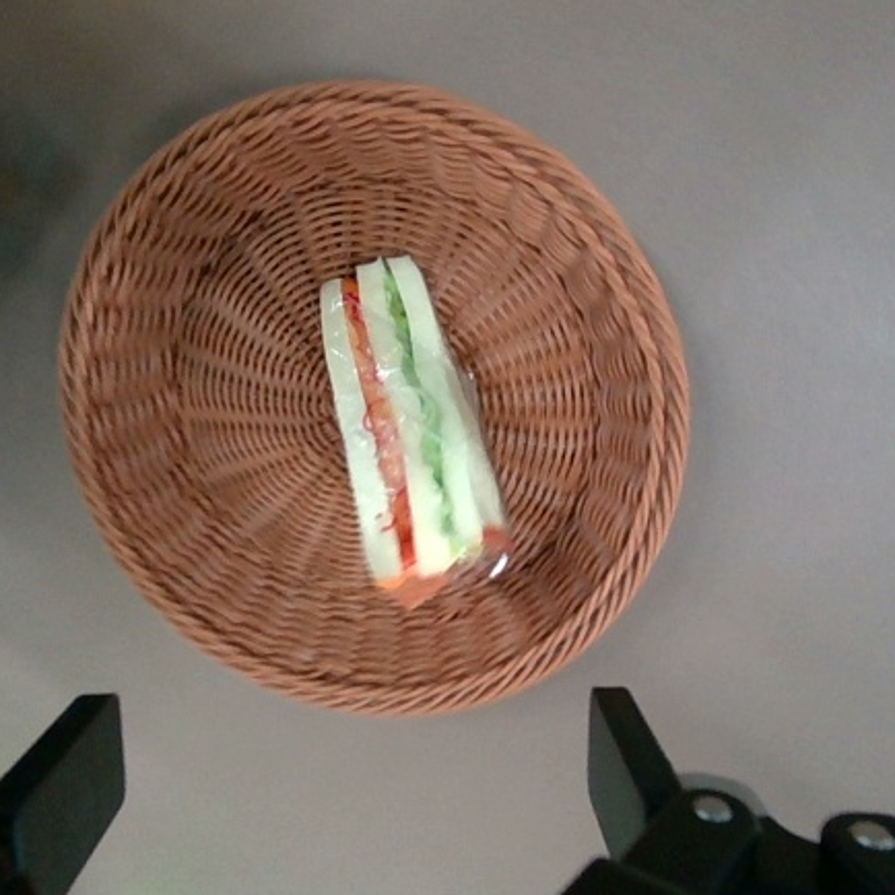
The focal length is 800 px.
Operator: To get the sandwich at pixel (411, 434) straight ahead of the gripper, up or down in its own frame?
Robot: Up
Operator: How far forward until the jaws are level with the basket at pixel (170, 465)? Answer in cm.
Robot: 26.4 cm
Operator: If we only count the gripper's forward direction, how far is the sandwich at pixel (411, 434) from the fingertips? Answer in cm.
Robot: 15.9 cm
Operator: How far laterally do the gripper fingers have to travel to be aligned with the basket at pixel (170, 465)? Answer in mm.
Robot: Left by 142 mm
